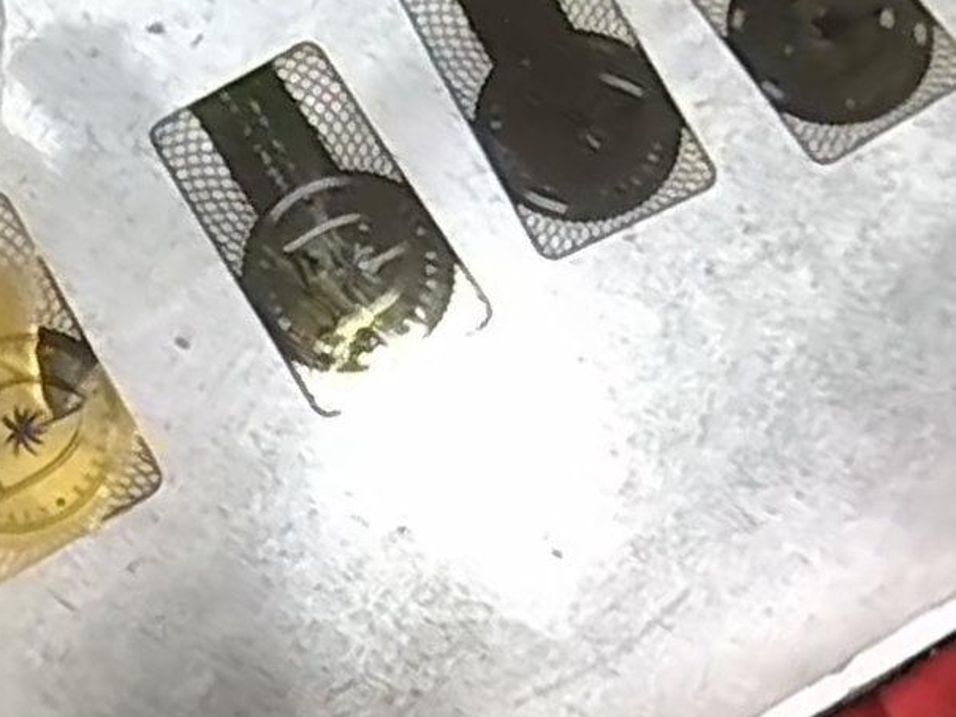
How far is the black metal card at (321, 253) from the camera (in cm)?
30.7
